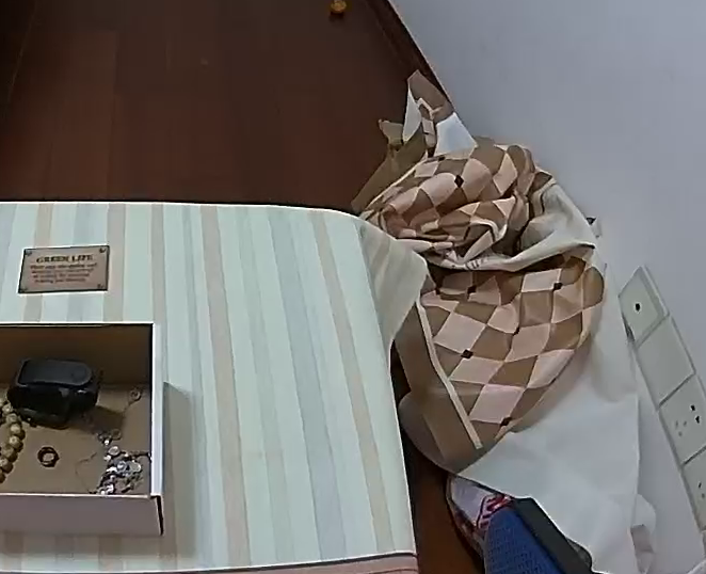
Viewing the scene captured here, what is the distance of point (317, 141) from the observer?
1393mm

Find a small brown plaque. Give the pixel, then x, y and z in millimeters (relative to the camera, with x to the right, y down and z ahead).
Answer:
[63, 268], at (-235, -17, 501)

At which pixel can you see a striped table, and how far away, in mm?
[281, 357], 492 mm

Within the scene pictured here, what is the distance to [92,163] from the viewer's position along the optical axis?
1224 mm

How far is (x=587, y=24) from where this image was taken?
3.016ft

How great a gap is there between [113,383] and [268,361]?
0.116 meters

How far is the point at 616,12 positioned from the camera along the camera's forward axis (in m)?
0.842

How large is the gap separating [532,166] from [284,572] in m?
0.787

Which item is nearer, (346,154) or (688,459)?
(688,459)

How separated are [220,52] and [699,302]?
1.261 metres

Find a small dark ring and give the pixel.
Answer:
(47, 456)

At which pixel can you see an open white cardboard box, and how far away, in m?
[14, 509], 0.326 m

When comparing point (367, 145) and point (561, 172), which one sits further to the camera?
point (367, 145)

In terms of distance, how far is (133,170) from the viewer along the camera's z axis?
4.045ft

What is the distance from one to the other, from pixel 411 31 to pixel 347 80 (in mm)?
233

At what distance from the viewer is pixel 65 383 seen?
380 millimetres

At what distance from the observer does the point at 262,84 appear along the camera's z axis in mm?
1495

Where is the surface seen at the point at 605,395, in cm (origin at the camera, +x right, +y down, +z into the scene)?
(35.6, 14.3, 86.2)

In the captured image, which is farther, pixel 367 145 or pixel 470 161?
pixel 367 145

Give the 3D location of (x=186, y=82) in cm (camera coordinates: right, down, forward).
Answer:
(-37.4, -48.1, 145.2)

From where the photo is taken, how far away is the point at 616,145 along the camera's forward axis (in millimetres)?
895
